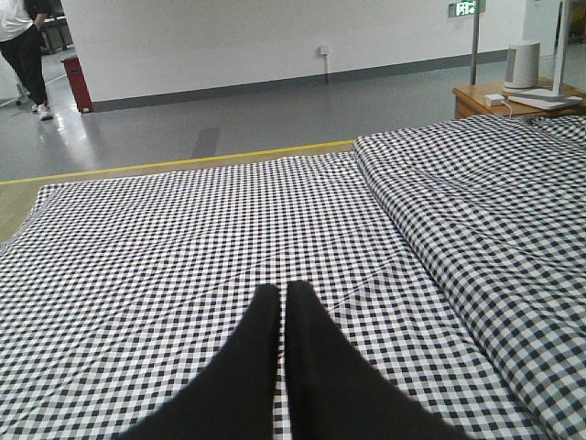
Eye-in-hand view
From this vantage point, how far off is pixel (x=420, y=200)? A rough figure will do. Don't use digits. ninety-eight centimetres
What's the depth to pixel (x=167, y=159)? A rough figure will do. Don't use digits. three hundred twenty-three centimetres
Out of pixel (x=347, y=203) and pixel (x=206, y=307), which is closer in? pixel (x=206, y=307)
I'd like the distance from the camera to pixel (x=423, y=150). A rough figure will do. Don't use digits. one hundred twenty-four centimetres
